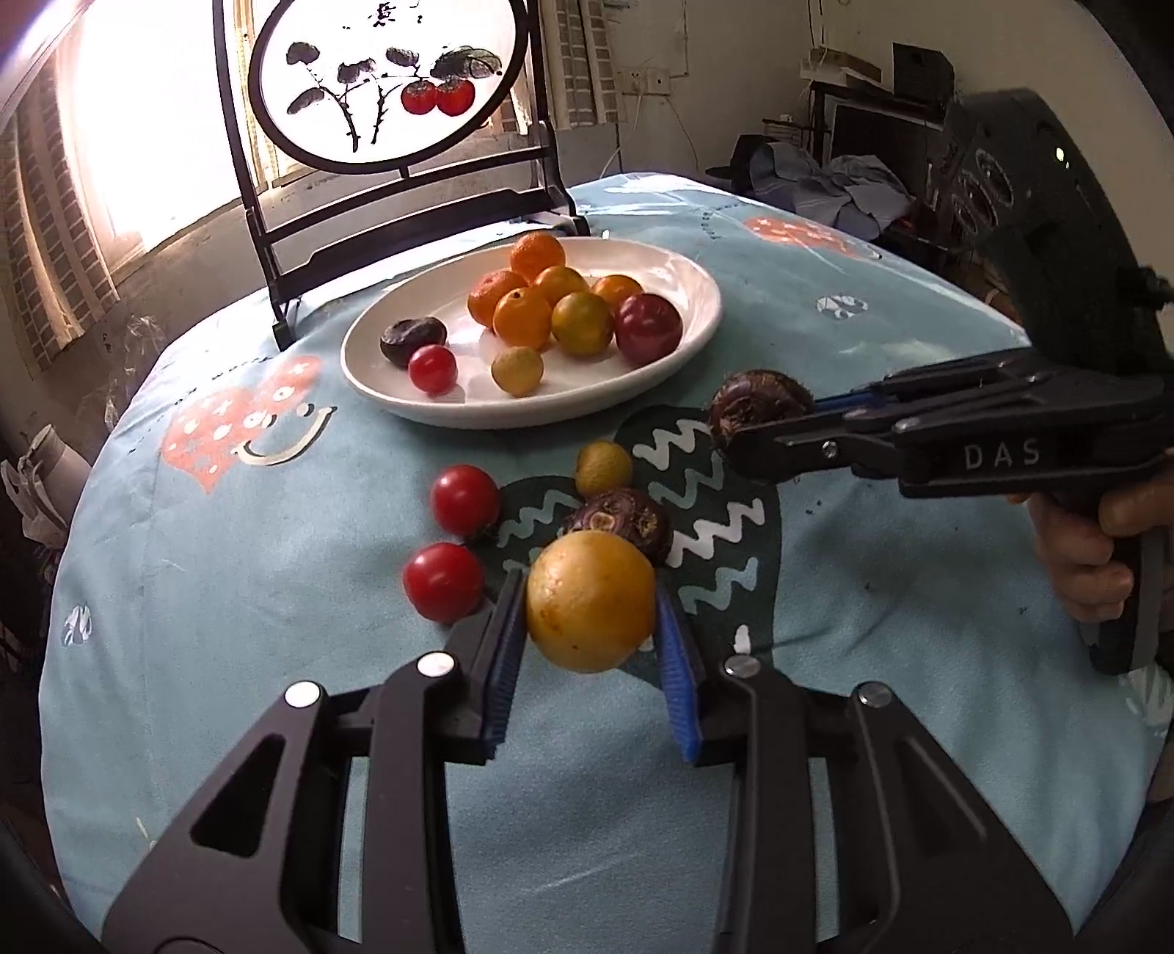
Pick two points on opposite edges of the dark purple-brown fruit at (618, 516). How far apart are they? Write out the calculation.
Physical span ≈ 3.7 cm
Edges: (583, 504), (672, 536)
Span in the image = √((672 - 583)² + (536 - 504)²) = 95 px
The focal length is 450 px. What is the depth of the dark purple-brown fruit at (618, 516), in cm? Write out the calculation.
Distance = focal length × physical span / span in the image = 450 × 3.7 / 95 = 17.5 cm
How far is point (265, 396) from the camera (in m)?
0.28
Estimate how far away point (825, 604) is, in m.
0.15
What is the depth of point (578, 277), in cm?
29.6
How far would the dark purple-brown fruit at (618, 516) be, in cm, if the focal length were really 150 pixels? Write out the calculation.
Distance = focal length × physical span / span in the image = 150 × 3.7 / 95 = 5.8 cm
